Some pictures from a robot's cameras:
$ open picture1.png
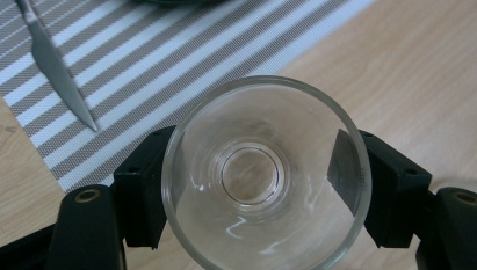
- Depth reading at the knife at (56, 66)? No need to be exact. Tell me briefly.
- Approximately 217 mm.
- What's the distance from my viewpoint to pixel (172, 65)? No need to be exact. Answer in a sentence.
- I'd say 218 mm.
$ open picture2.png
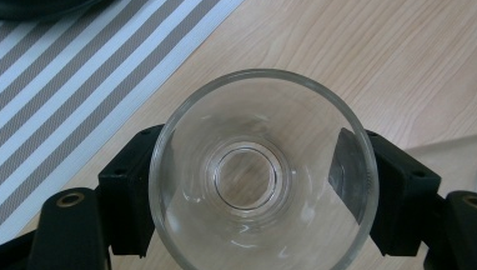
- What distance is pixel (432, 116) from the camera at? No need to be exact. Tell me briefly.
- Roughly 207 mm from the viewpoint.
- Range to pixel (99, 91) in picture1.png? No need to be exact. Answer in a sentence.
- Its depth is about 215 mm.
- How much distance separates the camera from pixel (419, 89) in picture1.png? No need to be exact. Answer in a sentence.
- It's 212 mm away.
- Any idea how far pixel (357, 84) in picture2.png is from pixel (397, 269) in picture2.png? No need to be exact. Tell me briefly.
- Around 136 mm, point to point.
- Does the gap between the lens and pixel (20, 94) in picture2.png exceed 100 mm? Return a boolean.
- true
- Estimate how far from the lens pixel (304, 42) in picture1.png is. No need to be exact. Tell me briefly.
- 220 mm.
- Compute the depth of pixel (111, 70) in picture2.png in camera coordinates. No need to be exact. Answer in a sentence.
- Pixel (111, 70) in picture2.png sits about 213 mm away.
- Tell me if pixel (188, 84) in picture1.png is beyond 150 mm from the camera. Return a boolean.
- true
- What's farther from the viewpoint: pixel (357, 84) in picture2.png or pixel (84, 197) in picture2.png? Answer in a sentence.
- That's pixel (357, 84) in picture2.png.
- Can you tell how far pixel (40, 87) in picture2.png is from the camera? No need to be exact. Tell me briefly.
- 212 mm.
